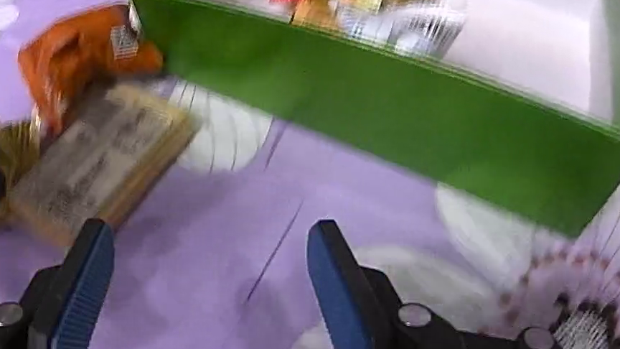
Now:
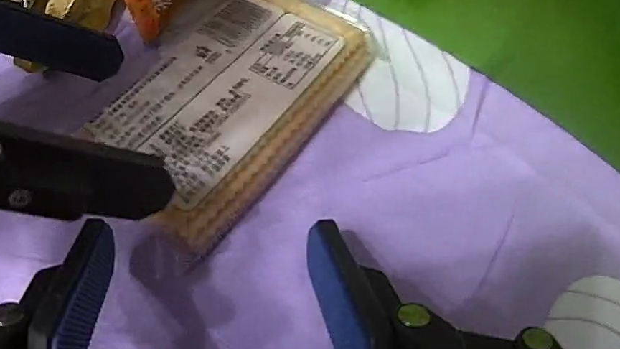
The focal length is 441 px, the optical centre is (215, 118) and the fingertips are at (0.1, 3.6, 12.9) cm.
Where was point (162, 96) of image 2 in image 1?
[56, 169]
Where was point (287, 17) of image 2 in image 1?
[135, 108]
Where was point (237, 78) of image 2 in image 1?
[101, 153]
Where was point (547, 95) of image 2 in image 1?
[336, 123]
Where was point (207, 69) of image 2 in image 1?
[83, 148]
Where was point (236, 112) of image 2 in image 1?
[100, 175]
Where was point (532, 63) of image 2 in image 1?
[324, 103]
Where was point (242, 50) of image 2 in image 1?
[105, 134]
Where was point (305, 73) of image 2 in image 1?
[143, 145]
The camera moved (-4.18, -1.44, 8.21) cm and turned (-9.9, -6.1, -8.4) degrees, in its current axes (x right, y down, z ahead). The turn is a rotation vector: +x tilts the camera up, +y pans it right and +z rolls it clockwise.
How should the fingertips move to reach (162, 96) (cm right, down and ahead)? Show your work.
Match in image 1: (56, 169)
Lens distortion: too large to triangulate
Depth ≈ 14.5 cm
Right of the camera = (x − centre x) × depth / focal length = (162 − 215) × 14.5 / 441 = -1.7 cm
Down from the camera = (y − centre y) × depth / focal length = (96 − 118) × 14.5 / 441 = -0.7 cm
Offset = (right, down, depth) − fingertips = (-1.7, -0.7, 14.5) − (0.1, 3.6, 12.9) = (-1.8, -4.3, 1.6) cm
Between the fingers? no
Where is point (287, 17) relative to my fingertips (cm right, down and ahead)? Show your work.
Match in image 1: (135, 108)
Lens distortion: small
With the camera's turn undone = (135, 108) rotated by (9.9, 6.1, 8.4) degrees = (189, 23)
Disparity in x = 189 − 287 = -98 px
Pixels from centre = 189 − 215 = -26 px
Depth = (focal length × move right − pixels from centre × move ahead) / disparity = (441 × (-4.18) − (-26) × 8.21) / (-98) = (-1843.38 − (-213.46)) / (-98) = -1629.92 / (-98) = 16.6 cm
Right of the camera = (x − centre x) × depth / focal length = (287 − 215) × 16.6 / 441 = 2.7 cm
Down from the camera = (y − centre y) × depth / focal length = (17 − 118) × 16.6 / 441 = -3.8 cm
Offset = (right, down, depth) − fingertips = (2.7, -3.8, 16.6) − (0.1, 3.6, 12.9) = (2.6, -7.4, 3.7) cm
Between the fingers? no
